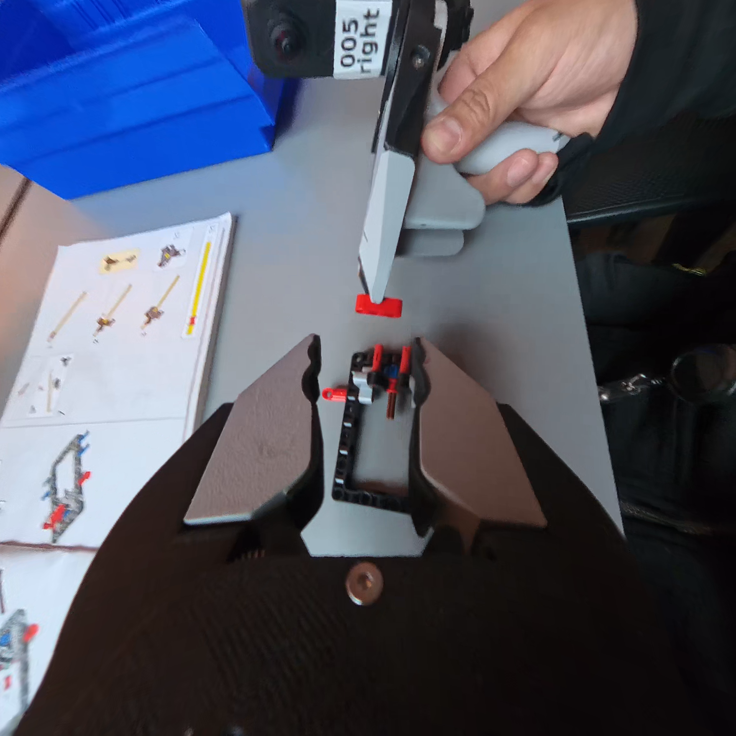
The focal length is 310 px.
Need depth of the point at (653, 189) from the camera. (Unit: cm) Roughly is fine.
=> Approx. 23 cm.
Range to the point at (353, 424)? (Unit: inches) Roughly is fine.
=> Approx. 7 in.
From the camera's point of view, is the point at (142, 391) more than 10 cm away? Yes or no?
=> Yes.
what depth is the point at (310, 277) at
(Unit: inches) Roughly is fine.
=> Approx. 9 in.
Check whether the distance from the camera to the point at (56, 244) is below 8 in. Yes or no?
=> No.
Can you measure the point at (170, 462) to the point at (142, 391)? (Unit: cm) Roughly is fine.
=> Approx. 20 cm.
